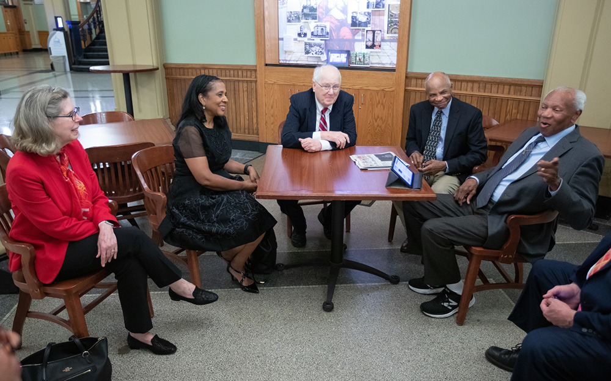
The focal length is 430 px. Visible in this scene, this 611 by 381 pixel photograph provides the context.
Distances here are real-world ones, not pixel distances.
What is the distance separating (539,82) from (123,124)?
4.17 meters

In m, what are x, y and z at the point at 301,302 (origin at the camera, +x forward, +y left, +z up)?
(2.68, 0.02, -0.70)

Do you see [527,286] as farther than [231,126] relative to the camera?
No

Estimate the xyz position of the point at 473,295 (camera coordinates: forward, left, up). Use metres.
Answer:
(2.74, -1.08, -0.67)

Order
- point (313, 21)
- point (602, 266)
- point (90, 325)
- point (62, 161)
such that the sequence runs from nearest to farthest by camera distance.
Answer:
point (602, 266), point (62, 161), point (90, 325), point (313, 21)

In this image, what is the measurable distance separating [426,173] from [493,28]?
248 centimetres

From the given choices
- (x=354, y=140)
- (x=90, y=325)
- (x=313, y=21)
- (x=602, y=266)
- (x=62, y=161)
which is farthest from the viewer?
(x=313, y=21)

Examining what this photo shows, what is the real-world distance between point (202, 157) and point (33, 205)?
92 cm

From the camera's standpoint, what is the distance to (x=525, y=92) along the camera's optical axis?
15.0ft

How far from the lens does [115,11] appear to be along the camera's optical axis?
18.2 feet

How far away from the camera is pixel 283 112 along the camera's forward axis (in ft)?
18.3

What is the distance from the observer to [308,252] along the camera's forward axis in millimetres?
3301

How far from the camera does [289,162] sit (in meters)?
2.75

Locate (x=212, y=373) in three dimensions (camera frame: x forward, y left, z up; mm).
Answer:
(2107, 459, -906)

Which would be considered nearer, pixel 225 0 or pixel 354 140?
pixel 354 140

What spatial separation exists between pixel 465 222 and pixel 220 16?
14.5 ft

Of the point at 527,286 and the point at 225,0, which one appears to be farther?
the point at 225,0

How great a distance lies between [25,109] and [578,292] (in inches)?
99.5

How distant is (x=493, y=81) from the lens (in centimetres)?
466

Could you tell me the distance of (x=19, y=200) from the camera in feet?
6.04

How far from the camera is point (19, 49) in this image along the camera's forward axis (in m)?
19.0

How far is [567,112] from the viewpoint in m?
2.27

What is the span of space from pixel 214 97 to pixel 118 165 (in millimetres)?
876
